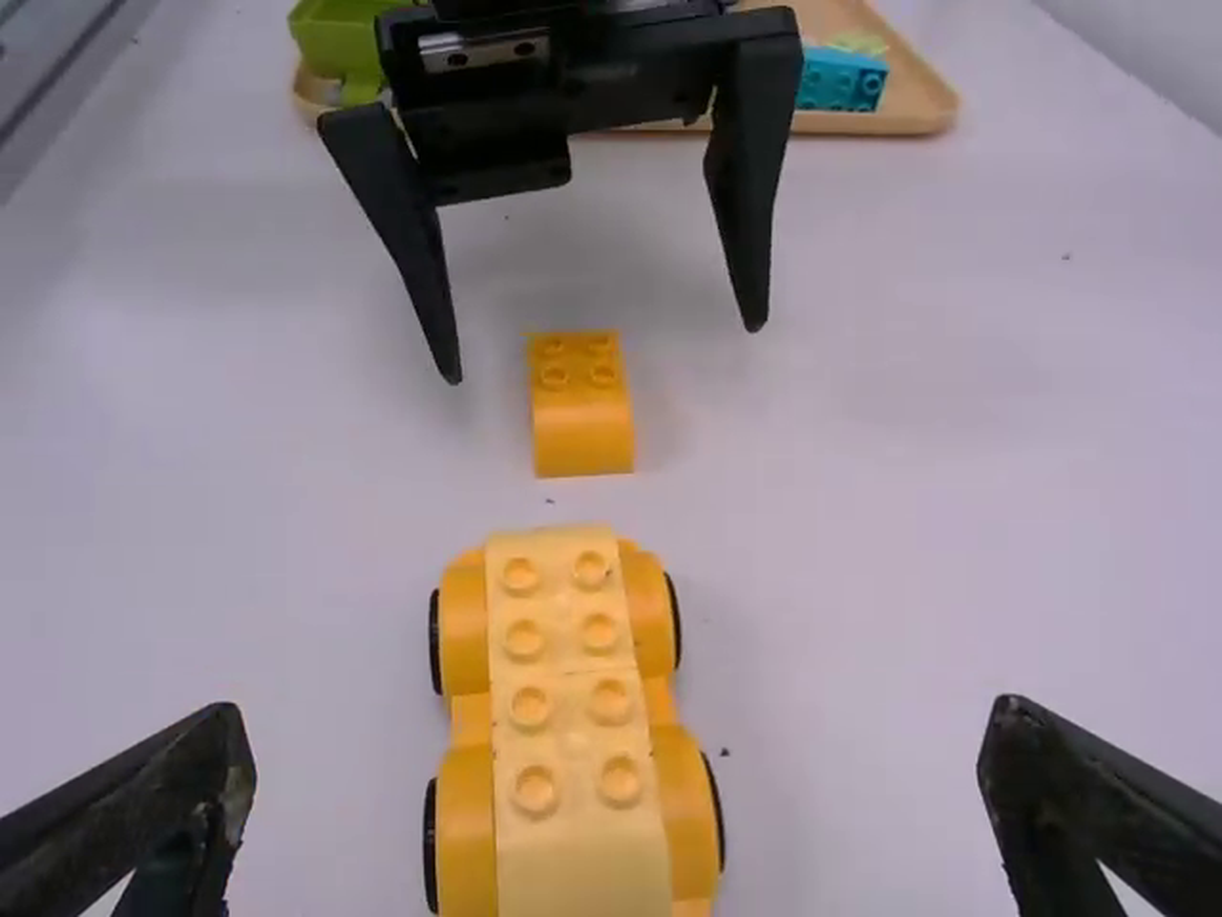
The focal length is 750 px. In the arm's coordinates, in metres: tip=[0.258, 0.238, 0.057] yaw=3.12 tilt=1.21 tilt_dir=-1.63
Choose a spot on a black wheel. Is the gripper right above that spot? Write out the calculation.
Black wheel: at (430, 887)
Spot straight below the gripper: (593, 867)
Offset right in the image ≈ -0.032 m
Offset up in the image ≈ 0.003 m
Image right, in the arm's axes = (cos(yaw), sin(yaw)) = (cos(3.12), sin(3.12)) = (-1.000, 0.022)
Image up, in the arm's axes = (-sin(yaw), cos(yaw)) = (-0.022, -1.000)
Move = offset right × image right + offset up × image up = -0.032 × (-1.000, 0.022) + 0.003 × (-0.022, -1.000) = (0.032, -0.004) m
New position = tip + move = (0.258, 0.238) + (0.032, -0.004) = (0.290, 0.234) m
Distance to move = √(0.032² + (-0.004)²) = 0.032 m
Lined up (within 0.02 m)? 0.032 ≥ 0.02, so no
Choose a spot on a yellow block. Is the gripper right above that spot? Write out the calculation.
Yellow block: at (583, 849)
Spot straight below the gripper: (593, 867)
Offset right in the image ≈ -0.002 m
Offset up in the image ≈ 0.003 m
Image right, in the arm's axes = (cos(yaw), sin(yaw)) = (cos(3.12), sin(3.12)) = (-1.000, 0.022)
Image up, in the arm's axes = (-sin(yaw), cos(yaw)) = (-0.022, -1.000)
Move = offset right × image right + offset up × image up = -0.002 × (-1.000, 0.022) + 0.003 × (-0.022, -1.000) = (0.002, -0.003) m
New position = tip + move = (0.258, 0.238) + (0.002, -0.003) = (0.260, 0.235) m
Distance to move = √(0.002² + (-0.003)²) = 0.004 m
Lined up (within 0.02 m)? 0.004 < 0.02, so yes
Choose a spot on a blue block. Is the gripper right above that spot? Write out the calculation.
Blue block: at (842, 81)
Spot straight below the gripper: (593, 867)
Offset right in the image ≈ 0.130 m
Offset up in the image ≈ 0.393 m
Image right, in the arm's axes = (cos(yaw), sin(yaw)) = (cos(3.12), sin(3.12)) = (-1.000, 0.022)
Image up, in the arm's axes = (-sin(yaw), cos(yaw)) = (-0.022, -1.000)
Move = offset right × image right + offset up × image up = 0.130 × (-1.000, 0.022) + 0.393 × (-0.022, -1.000) = (-0.139, -0.390) m
New position = tip + move = (0.258, 0.238) + (-0.139, -0.390) = (0.119, -0.152) m
Distance to move = √((-0.139)² + (-0.390)²) = 0.414 m
Lined up (within 0.02 m)? 0.414 ≥ 0.02, so no
